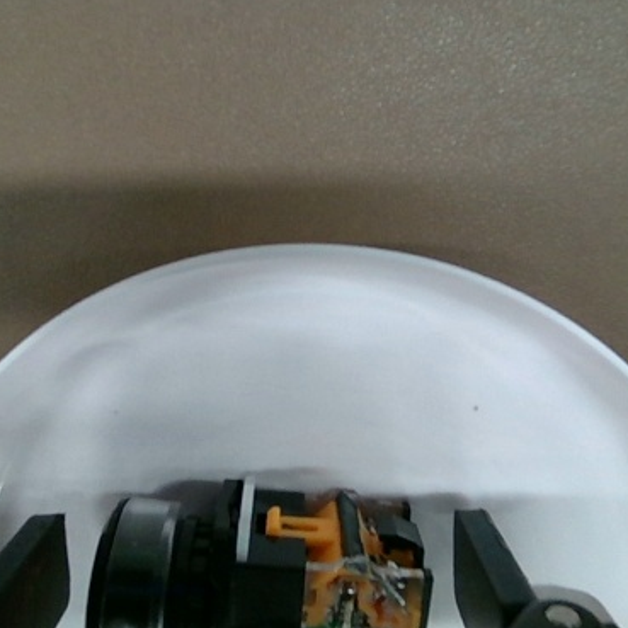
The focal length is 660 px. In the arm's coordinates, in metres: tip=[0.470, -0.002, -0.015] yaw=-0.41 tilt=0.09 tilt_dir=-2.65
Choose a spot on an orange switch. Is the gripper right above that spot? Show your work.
Orange switch: pixel (268, 598)
Going straight down, the gripper lands at: (259, 524)
Error right in the picture ~ 0.006 m
Error up in the picture ~ 0.005 m, ignoring height (the point only appears below the landing spot because of the viewpoint)
Picture right, in the arm's axes = (cos(yaw), sin(yaw)) = (cos(-0.41), sin(-0.41)) = (0.917, -0.399)
Picture up, in the arm's axes = (-sin(yaw), cos(yaw)) = (0.399, 0.917)
Move = error right * picture right + error up * picture up = 0.006 * (0.917, -0.399) + 0.005 * (0.399, 0.917) = (0.007, 0.002) m
Target = tip + move = (0.470, -0.002) + (0.007, 0.002) = (0.477, 0.000) m
Length of the move = sqrt(0.007**2 + 0.002**2) = 0.007 m
Lined up (within 0.02 m)? 0.007 < 0.02, so yes
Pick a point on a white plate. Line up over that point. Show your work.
White plate: pixel (317, 368)
Going straight down, the gripper lands at: (259, 524)
Error right in the picture ~ 0.015 m
Error up in the picture ~ 0.044 m
Picture right, in the arm's axes = (cos(yaw), sin(yaw)) = (cos(-0.41), sin(-0.41)) = (0.917, -0.399)
Picture up, in the arm's axes = (-sin(yaw), cos(yaw)) = (0.399, 0.917)
Move = error right * picture right + error up * picture up = 0.015 * (0.917, -0.399) + 0.044 * (0.399, 0.917) = (0.031, 0.034) m
Target = tip + move = (0.470, -0.002) + (0.031, 0.034) = (0.501, 0.032) m
Length of the move = sqrt(0.031**2 + 0.034**2) = 0.046 m
Already lined up (within 0.02 m)? 0.046 >= 0.02, so no
